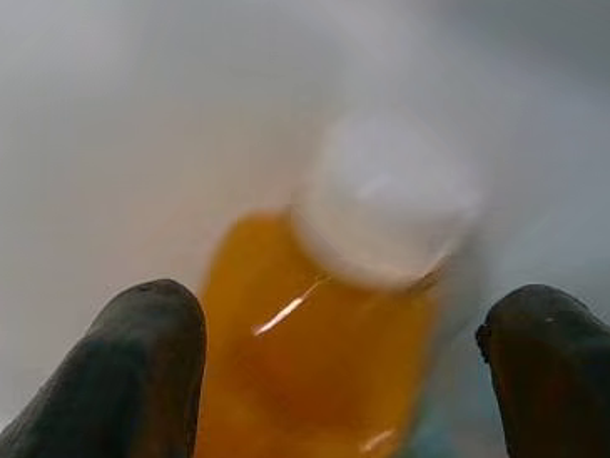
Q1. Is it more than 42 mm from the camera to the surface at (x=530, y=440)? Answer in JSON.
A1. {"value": true}

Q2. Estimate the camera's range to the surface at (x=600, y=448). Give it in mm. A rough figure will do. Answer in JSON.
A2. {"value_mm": 68}

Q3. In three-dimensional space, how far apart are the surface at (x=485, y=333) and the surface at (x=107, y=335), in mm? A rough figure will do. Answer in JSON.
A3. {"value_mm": 55}

